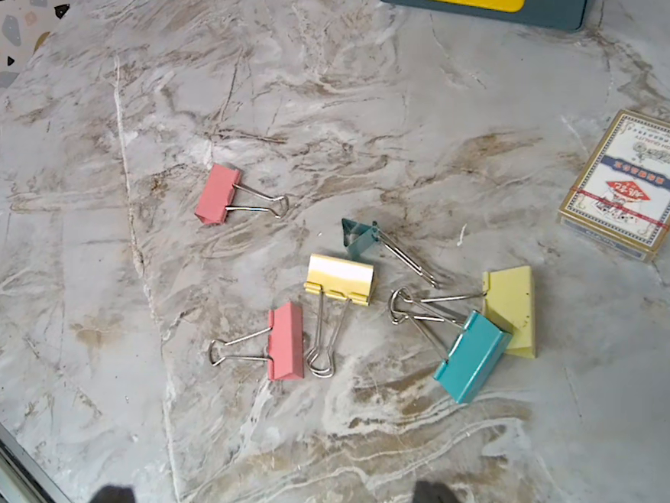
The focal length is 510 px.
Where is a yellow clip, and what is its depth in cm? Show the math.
Position in the image: (339, 279)
Opposite edges: (308, 273), (371, 285)
Size in pixels = sqrt((371 - 308)^2 + (285 - 273)^2) = 64 px
Real size ≈ 4.8 cm
Depth = focal length * real size / size in pixels = 510 * 4.8 / 64 = 38.2 cm
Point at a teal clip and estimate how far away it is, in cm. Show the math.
Position in the image: (477, 352)
Opposite edges: (389, 299), (489, 373)
Size in pixels = sqrt((489 - 389)^2 + (373 - 299)^2) = 124 px
Real size ≈ 8.4 cm
Depth = focal length * real size / size in pixels = 510 * 8.4 / 124 = 34.5 cm
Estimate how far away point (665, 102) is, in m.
0.371
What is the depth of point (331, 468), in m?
0.343
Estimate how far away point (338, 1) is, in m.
0.536
